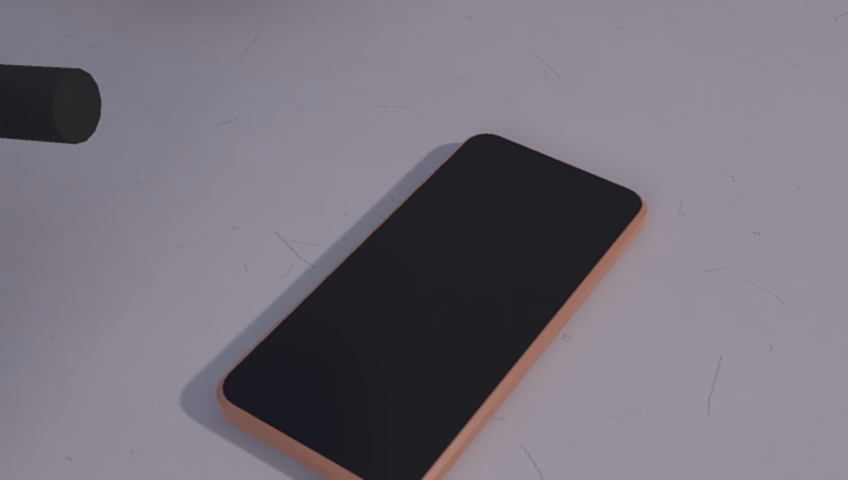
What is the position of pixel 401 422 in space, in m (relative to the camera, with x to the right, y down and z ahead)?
(-0.006, 0.051, 0.342)

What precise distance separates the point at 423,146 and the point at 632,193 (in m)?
0.08

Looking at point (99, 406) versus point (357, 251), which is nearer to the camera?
point (99, 406)

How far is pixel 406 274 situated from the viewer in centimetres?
38.4

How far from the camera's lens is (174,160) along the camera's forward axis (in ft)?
1.44

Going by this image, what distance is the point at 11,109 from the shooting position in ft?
1.15

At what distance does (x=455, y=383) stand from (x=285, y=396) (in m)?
0.05

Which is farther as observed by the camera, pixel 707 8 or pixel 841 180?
pixel 707 8

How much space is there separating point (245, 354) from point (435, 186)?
92 mm

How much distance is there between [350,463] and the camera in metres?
0.33

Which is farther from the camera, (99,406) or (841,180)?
(841,180)

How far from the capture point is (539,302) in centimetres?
37.4

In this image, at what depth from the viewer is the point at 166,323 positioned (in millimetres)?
381

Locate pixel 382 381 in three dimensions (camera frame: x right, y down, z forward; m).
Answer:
(-0.012, 0.041, 0.353)

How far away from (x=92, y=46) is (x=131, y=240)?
0.385 ft

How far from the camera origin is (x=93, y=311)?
385 millimetres

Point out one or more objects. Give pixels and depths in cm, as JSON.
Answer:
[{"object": "phone", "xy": [433, 315], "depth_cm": 37.1}]

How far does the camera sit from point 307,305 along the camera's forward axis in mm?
375
